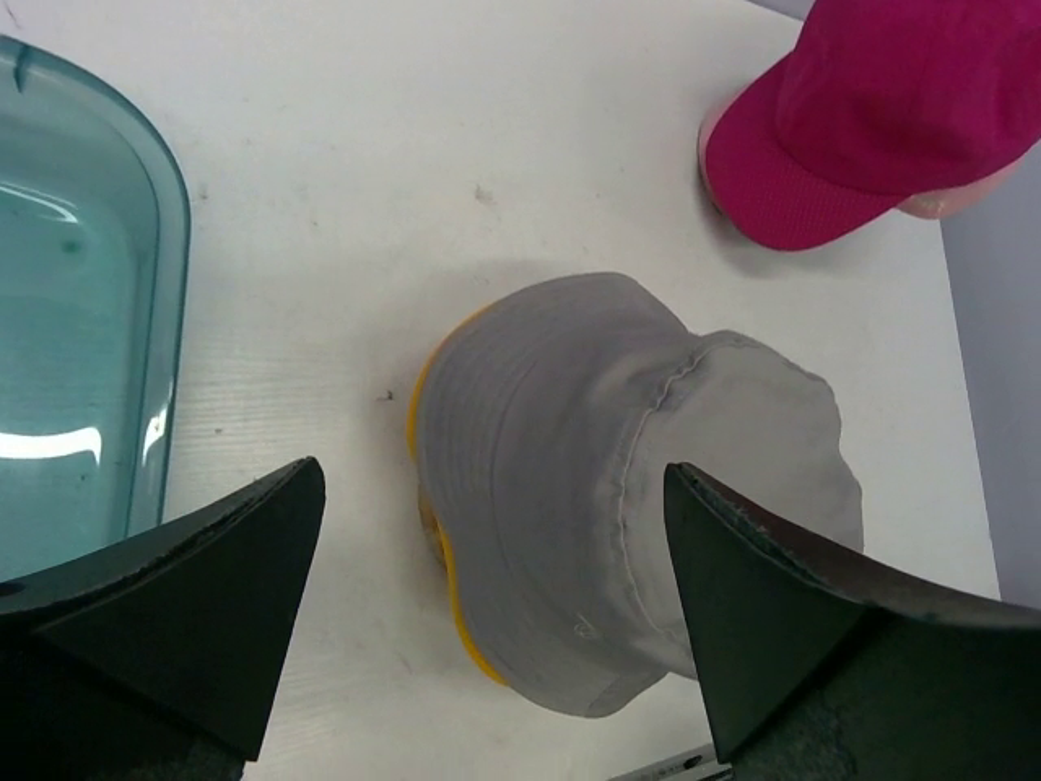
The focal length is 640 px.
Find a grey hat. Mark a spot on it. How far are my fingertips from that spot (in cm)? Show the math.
Where the fingertips would meet: at (495, 471), depth ≈ 14.9 cm
Grey hat: at (561, 399), depth ≈ 27.7 cm
Ahead = object depth - fingertip depth = 27.7 - 14.9 = 12.8 cm
Right of the fingertips ≈ 2.4 cm
Down from the fingertips ≈ -1.6 cm
Straight-line distance = sqrt(ahead^2 + right^2 + down^2) = sqrt(12.8^2 + 2.4^2 + (-1.6)^2) = 13.1 cm
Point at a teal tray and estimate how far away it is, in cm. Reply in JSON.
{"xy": [95, 220], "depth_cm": 35.7}
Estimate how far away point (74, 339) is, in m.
0.348
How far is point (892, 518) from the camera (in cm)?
65.6
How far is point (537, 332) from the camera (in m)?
0.319
